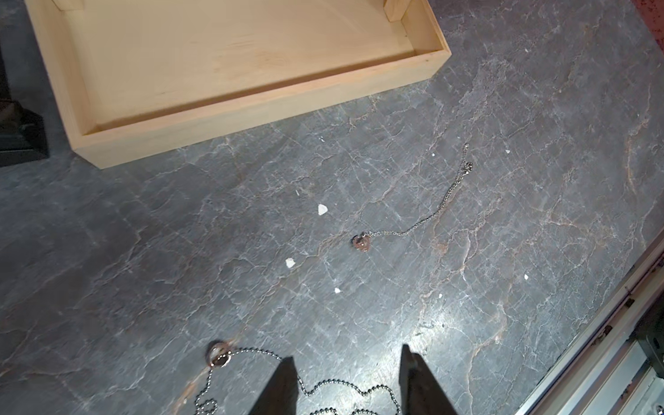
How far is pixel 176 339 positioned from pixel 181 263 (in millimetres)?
48

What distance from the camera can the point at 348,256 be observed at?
255 mm

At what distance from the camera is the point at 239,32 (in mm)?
265

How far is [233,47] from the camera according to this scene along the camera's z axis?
26.2 centimetres

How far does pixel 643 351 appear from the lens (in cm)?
31.1

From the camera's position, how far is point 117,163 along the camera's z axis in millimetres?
223

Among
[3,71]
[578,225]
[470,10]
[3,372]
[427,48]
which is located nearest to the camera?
[3,372]

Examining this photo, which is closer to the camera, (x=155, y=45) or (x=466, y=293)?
(x=155, y=45)

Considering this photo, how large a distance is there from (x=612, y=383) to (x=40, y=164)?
1.726ft

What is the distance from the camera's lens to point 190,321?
0.220 metres

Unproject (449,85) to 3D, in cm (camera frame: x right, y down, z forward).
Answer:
(12.8, -12.5, 31.6)

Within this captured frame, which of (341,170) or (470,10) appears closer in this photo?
(341,170)

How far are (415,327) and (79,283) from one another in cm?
24.7

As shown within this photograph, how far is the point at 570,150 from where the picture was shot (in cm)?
34.3

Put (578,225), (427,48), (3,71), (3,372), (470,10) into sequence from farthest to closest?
(470,10), (578,225), (427,48), (3,71), (3,372)

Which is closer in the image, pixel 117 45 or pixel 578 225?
pixel 117 45

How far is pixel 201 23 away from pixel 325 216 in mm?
185

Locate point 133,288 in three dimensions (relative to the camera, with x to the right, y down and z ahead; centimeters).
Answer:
(-13.4, 5.1, 21.5)

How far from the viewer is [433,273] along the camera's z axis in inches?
10.66

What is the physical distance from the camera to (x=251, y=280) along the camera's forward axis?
0.767 ft

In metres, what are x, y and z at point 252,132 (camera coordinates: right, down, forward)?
(-0.065, -0.059, 0.255)

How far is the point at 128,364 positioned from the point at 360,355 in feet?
0.524

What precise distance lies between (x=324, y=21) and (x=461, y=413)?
0.355m
